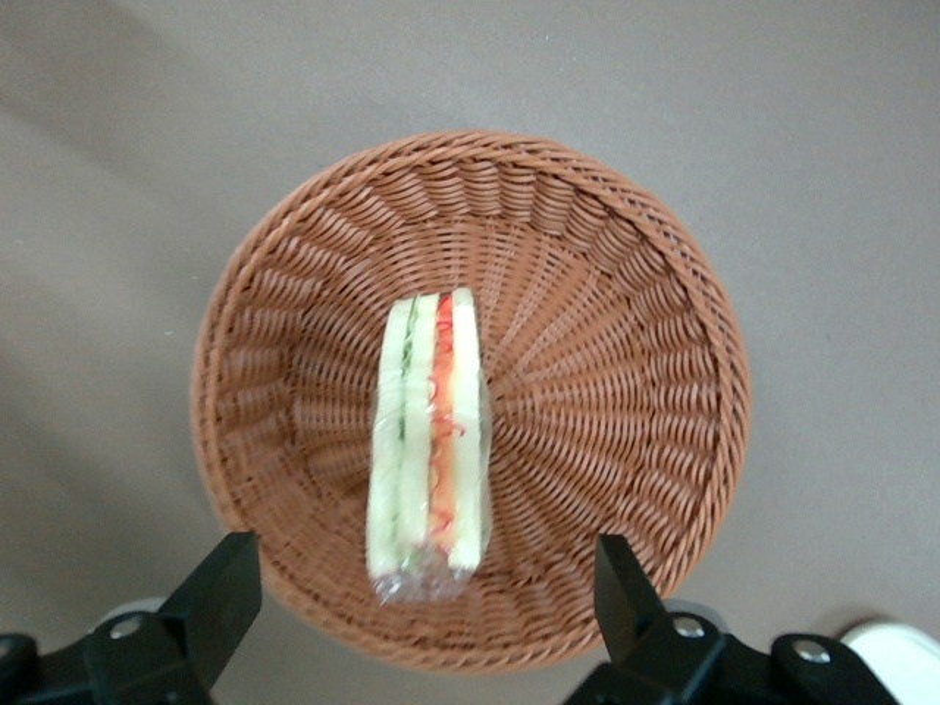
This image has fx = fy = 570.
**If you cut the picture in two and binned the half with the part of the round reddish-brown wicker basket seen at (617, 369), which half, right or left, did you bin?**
Right

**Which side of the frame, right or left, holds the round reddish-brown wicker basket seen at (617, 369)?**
Right

